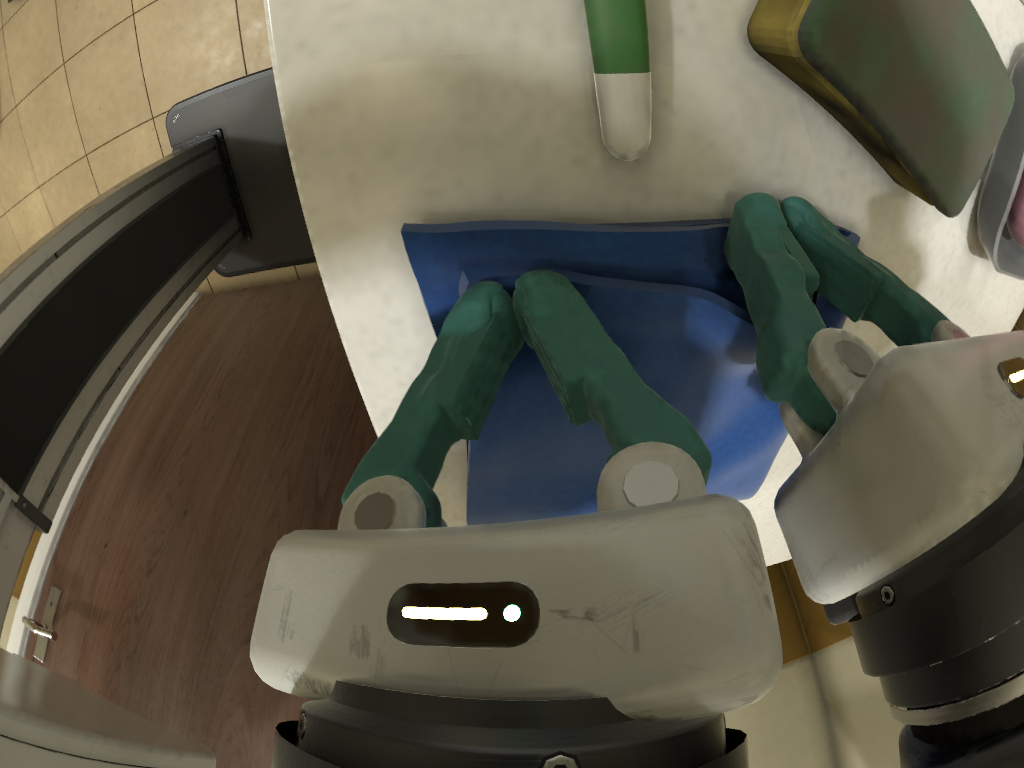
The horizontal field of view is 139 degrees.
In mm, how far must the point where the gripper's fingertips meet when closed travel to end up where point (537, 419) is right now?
46

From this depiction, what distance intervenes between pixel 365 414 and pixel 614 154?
65.5cm

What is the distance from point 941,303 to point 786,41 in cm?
19.2

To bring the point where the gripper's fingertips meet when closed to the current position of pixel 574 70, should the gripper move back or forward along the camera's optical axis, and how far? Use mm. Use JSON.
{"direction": "back", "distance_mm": 34}

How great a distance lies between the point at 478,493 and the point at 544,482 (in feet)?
0.093

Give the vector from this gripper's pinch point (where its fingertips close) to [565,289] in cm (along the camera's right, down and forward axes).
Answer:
(1.2, -0.1, -1.8)

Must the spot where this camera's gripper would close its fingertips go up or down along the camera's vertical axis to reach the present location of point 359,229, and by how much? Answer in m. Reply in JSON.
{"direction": "up", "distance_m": 0.023}

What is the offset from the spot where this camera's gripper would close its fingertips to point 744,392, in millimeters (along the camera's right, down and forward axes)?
(89, 26, 27)

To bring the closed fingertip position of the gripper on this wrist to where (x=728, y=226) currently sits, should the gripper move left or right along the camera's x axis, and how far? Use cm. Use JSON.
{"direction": "right", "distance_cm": 6.4}

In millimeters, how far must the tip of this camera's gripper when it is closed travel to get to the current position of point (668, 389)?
63

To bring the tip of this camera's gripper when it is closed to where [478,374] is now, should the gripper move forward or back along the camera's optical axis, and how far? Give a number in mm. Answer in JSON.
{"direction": "back", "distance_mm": 22}

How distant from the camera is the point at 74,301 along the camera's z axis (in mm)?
292

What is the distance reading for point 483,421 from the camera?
10.2cm

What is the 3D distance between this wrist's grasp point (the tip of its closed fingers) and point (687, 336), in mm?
55

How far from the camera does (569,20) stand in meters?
0.077

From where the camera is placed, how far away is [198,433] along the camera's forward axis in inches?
25.50

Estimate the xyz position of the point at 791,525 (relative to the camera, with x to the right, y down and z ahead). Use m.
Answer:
(0.053, 0.027, 0.065)

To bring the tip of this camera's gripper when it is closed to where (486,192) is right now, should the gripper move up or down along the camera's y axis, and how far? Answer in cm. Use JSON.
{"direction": "up", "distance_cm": 3.1}

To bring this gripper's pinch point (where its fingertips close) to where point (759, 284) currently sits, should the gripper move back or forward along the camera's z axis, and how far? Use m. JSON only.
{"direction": "back", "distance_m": 0.036}

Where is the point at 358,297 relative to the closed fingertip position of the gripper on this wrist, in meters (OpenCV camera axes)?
(-0.053, -0.006, 0.011)
